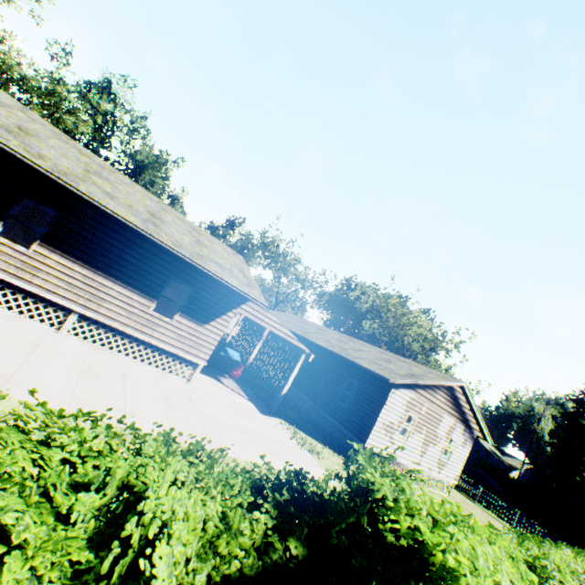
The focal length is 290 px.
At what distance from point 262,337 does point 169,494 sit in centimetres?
1744

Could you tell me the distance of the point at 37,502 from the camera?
6.09 ft

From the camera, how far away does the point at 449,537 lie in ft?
6.95

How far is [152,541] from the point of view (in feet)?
6.81

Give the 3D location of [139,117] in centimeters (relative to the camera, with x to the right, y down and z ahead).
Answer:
(-3998, -4571, 7638)

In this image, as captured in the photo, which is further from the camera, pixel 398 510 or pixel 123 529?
pixel 398 510

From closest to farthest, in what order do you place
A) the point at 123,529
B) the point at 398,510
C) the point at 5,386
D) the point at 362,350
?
the point at 123,529 → the point at 398,510 → the point at 5,386 → the point at 362,350

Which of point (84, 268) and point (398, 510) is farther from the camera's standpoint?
point (84, 268)

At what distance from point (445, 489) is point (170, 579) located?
23.9 metres

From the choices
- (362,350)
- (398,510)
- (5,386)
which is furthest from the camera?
(362,350)

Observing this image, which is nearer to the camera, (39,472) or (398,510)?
(398,510)

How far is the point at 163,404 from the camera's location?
30.3ft

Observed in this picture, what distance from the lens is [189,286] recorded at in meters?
12.0

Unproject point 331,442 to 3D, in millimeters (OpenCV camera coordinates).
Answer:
(2125, 8225, 16000)

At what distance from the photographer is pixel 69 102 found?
3841 centimetres

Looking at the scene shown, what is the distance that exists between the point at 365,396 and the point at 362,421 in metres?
1.33

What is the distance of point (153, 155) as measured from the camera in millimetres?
74500

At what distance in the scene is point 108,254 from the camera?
10.4 m

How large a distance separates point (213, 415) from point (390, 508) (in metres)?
9.40

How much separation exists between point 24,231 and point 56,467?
2057cm

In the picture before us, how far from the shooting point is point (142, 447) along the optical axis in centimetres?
291

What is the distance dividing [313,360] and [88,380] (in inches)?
576

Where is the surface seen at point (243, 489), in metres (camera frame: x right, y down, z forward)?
(-0.51, 2.06, 3.06)
